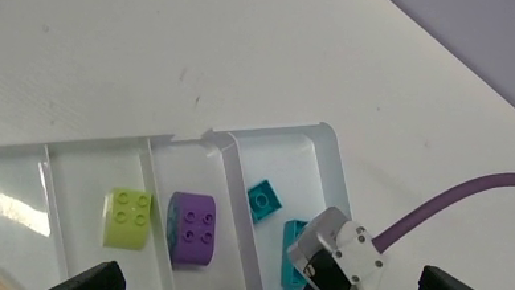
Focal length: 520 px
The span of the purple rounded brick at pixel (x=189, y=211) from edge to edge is 4.2 cm.
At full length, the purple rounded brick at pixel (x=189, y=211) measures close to 6.0 cm.
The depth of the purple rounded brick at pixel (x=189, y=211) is 43.9 cm.
